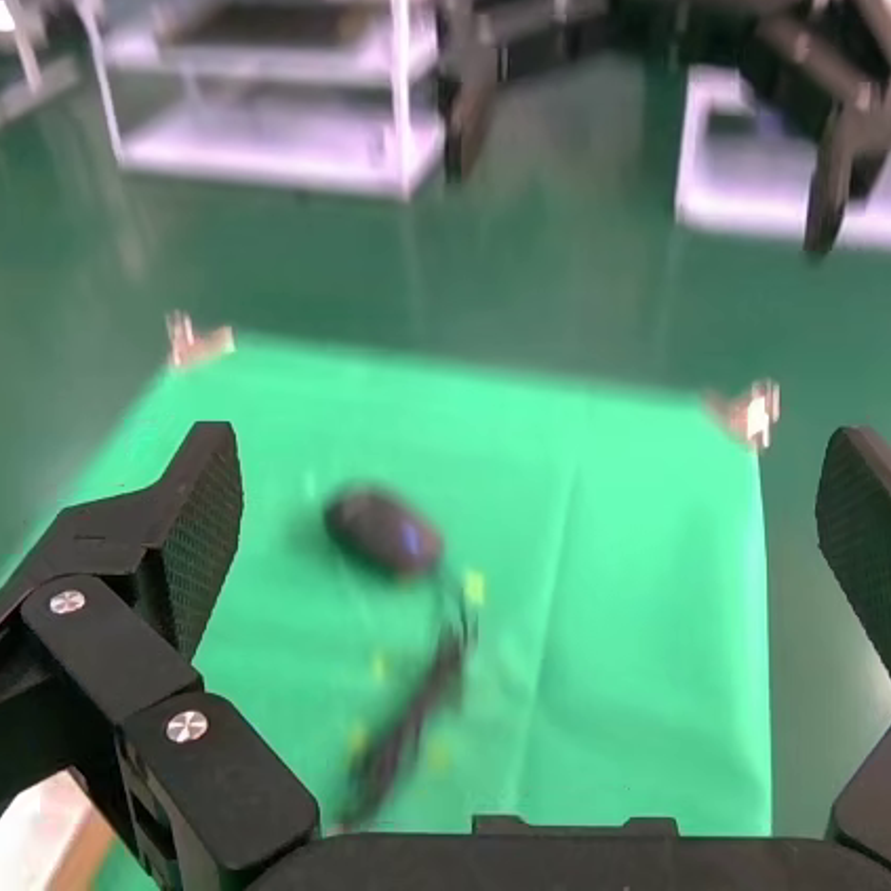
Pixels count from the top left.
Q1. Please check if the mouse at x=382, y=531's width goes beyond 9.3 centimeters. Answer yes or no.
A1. no

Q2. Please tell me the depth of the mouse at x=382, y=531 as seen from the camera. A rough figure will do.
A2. 0.69 meters

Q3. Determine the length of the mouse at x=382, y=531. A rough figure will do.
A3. 0.09 meters

